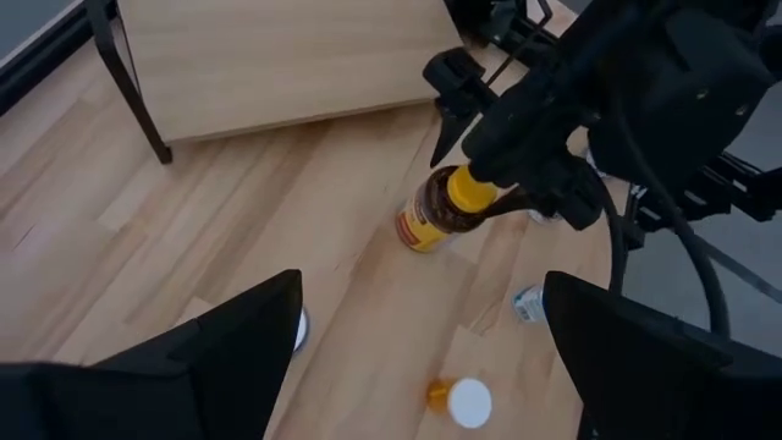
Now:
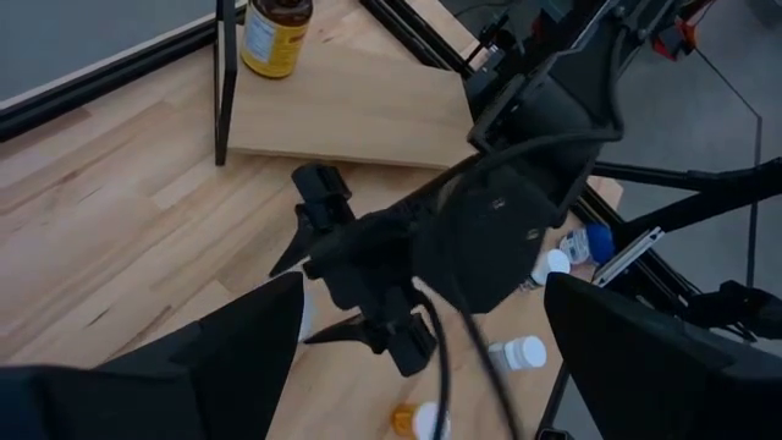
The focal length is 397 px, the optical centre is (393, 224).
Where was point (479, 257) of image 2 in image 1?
moved
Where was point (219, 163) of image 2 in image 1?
[165, 160]
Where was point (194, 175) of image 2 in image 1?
[141, 182]
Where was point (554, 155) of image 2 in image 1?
moved
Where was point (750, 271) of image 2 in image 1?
out of view
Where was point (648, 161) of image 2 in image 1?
hidden
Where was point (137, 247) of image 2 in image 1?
[98, 281]
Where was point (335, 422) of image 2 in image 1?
[365, 415]
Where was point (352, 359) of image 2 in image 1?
[370, 345]
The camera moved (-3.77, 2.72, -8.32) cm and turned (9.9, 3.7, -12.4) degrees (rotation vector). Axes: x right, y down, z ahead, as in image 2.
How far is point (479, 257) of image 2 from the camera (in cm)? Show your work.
Same point in image 1: it moved, so can't triangulate
Depth ≈ 20.8 cm
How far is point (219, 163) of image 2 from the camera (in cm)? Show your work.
Same point in image 1: (165, 160)
Lens distortion: small
Corrected for the turn = (165, 160) rotated by (-9.9, -3.7, 12.4) degrees = (148, 177)
Disparity in x = 148 - 219 = -71 px
Pixels from centre = 148 - 393 = -245 px
Depth = (focal length * move right - pixels from centre * move ahead) / disparity = (397 * (-3.77) - (-245) * (-8.32)) / (-71) = (-1496.69 - 2038.4) / (-71) = -3535.09 / (-71) = 49.8 cm
